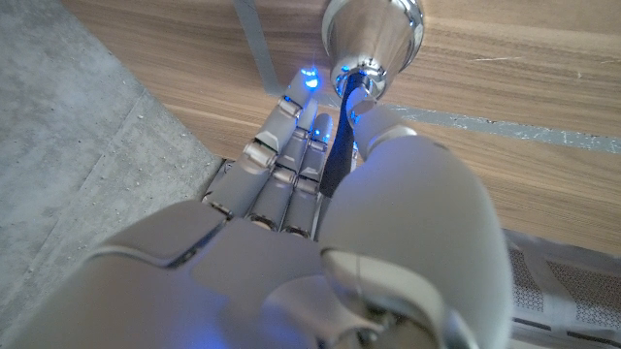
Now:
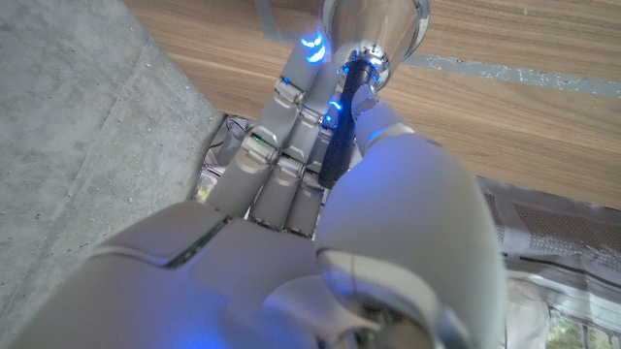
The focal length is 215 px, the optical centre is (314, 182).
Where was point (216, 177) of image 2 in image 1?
hidden
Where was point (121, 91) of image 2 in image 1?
[107, 147]
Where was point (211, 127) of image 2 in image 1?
[208, 172]
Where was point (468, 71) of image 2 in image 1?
[499, 131]
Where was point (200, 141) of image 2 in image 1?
[195, 188]
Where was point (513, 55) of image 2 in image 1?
[558, 118]
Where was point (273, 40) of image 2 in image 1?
[275, 95]
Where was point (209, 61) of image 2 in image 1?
[206, 112]
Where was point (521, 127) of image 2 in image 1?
[559, 186]
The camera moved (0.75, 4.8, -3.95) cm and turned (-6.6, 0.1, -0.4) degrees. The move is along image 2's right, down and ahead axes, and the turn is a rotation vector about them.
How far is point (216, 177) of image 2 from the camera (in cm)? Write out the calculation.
Match in image 1: hidden, so can't triangulate
Depth by eye ~ 48.4 cm
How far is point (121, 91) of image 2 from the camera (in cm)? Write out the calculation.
Match in image 1: (107, 147)
Lens distortion: small, but non-square pixels can throw off triangulation
Depth by eye ~ 33.9 cm
